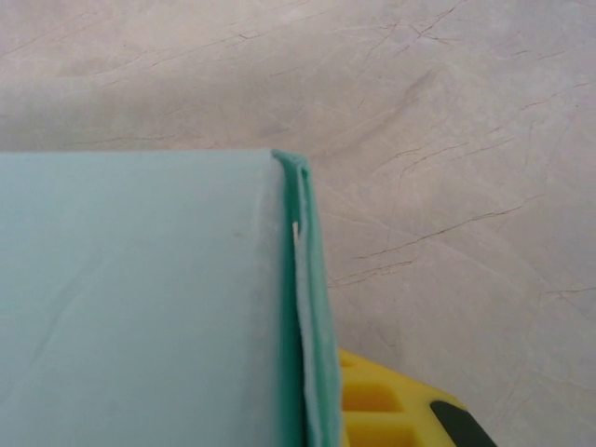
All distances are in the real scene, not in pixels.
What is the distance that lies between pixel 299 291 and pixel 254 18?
0.146 m

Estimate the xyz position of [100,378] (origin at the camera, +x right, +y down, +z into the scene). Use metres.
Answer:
(-0.069, 0.055, 0.129)

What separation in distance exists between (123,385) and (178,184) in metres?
0.084

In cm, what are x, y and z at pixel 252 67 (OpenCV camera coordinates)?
(-2.0, -7.8, 18.0)

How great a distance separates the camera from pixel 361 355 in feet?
0.422

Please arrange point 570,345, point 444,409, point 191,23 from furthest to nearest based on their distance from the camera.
point 191,23 → point 570,345 → point 444,409

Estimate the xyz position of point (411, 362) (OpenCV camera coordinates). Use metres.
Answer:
(0.040, 0.047, 0.125)

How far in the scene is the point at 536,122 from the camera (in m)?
0.146

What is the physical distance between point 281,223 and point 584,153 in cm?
12.0

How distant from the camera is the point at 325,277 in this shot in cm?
13.9

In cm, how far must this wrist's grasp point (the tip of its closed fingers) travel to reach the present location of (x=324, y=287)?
4.7

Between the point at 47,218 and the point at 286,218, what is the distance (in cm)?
11.0

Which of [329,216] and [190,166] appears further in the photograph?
[190,166]

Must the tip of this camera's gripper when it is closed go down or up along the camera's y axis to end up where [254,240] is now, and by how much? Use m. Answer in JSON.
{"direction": "up", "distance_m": 0.029}

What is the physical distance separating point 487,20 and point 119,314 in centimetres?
20.3

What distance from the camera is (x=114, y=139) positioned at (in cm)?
18.0

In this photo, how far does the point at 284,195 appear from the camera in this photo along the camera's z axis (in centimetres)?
15.8

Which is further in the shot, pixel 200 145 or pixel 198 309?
pixel 200 145

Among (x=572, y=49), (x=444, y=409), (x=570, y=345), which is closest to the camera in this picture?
(x=444, y=409)

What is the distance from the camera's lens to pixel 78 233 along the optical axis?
0.523 ft

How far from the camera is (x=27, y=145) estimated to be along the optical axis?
0.617 feet

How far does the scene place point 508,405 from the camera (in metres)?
0.116

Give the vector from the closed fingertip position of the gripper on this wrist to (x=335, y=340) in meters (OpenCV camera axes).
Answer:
(0.013, 0.005, 0.034)

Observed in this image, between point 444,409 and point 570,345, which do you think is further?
point 570,345

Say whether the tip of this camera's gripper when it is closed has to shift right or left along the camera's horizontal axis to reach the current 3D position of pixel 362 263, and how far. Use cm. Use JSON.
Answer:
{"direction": "right", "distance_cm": 2.5}

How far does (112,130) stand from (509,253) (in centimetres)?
18.5

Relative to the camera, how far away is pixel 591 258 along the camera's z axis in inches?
4.97
